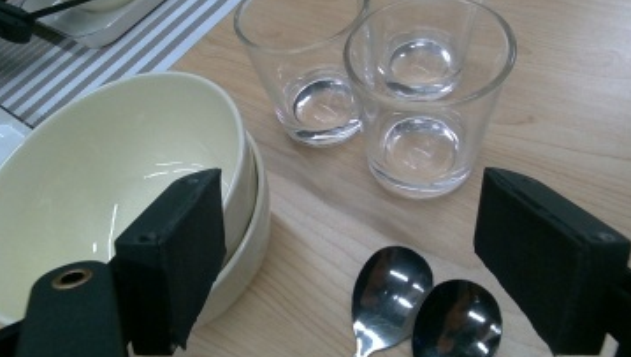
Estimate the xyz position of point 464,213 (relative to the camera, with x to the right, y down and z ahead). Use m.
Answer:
(0.083, 0.019, 0.212)

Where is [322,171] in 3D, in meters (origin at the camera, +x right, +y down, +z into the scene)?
(0.005, -0.005, 0.244)

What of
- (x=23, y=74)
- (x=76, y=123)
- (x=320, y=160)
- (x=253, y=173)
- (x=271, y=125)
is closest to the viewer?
(x=253, y=173)

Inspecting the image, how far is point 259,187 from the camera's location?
0.555ft

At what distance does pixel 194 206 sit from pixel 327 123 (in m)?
0.166

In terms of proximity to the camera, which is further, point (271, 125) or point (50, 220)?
point (271, 125)

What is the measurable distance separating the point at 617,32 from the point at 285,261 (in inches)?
10.78

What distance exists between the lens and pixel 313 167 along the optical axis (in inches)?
9.72

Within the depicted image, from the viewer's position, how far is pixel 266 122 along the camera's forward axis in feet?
0.903

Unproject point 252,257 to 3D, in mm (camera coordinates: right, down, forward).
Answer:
(-29, 36, 176)

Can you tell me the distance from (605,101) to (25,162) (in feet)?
1.061

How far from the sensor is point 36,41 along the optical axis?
398 mm

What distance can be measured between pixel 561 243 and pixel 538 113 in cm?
19.8

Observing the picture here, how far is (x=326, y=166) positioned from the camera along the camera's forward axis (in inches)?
9.69

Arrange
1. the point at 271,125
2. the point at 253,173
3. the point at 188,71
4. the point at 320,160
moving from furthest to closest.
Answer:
1. the point at 188,71
2. the point at 271,125
3. the point at 320,160
4. the point at 253,173

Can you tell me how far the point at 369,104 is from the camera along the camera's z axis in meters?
0.168

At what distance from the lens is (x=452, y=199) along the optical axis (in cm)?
21.8

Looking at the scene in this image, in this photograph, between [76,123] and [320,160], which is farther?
[320,160]

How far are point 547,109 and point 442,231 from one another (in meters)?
0.109

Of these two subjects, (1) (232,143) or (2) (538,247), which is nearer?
(2) (538,247)

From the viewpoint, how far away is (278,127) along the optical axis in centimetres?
27.0

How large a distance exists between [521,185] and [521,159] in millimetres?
155

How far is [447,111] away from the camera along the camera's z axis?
0.499 ft
